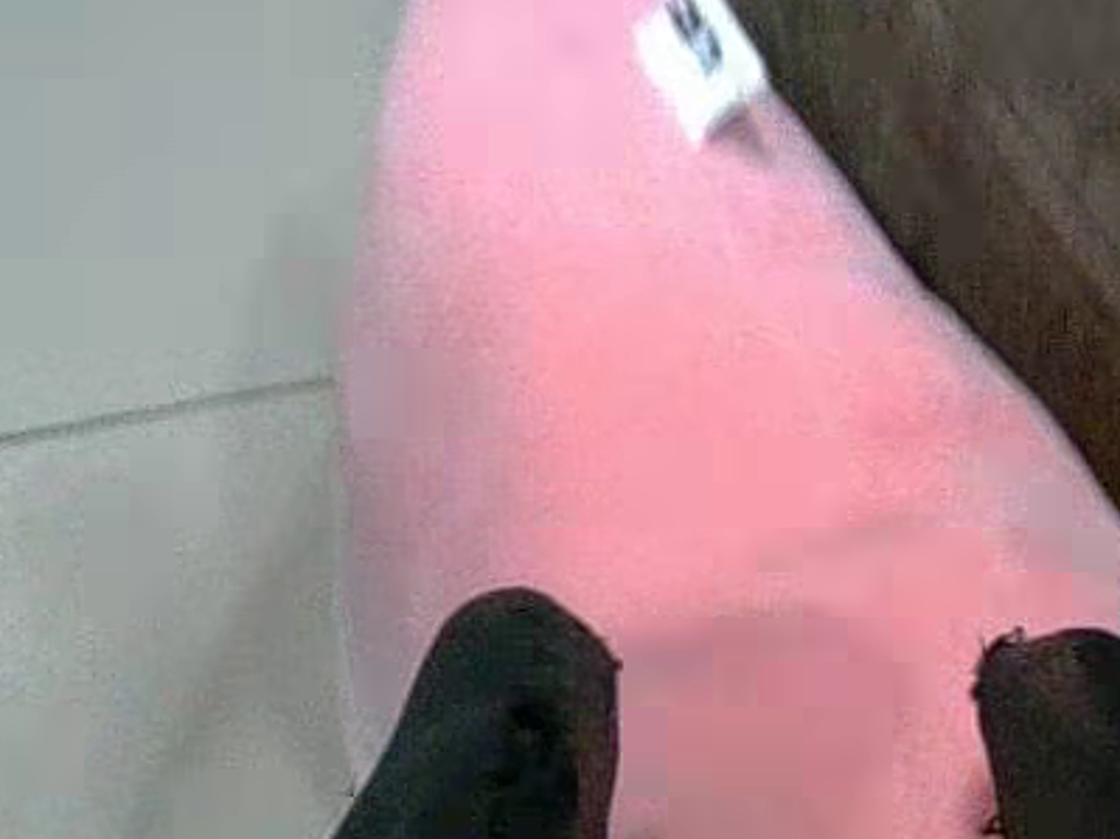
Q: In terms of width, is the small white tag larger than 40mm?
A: No
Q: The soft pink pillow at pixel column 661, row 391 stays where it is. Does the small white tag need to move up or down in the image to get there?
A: down
